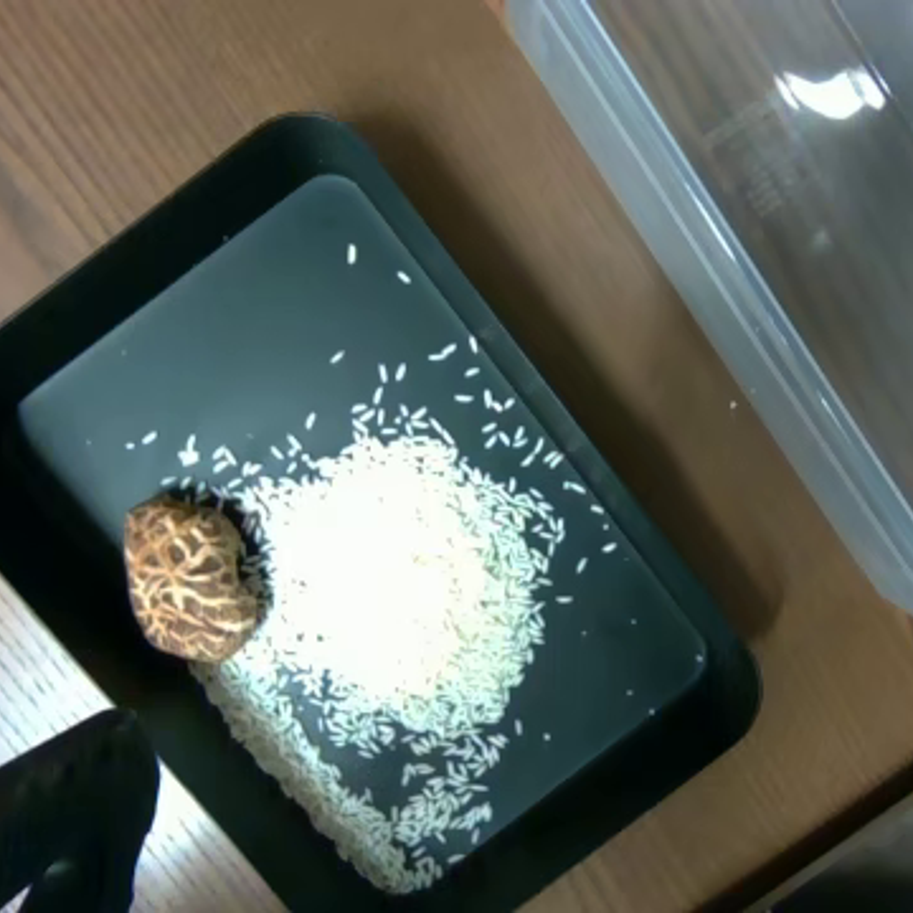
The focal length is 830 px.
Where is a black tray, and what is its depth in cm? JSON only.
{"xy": [176, 346], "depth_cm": 31.3}
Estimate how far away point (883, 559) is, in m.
0.30
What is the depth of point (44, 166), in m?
0.31
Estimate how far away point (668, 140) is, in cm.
23.6
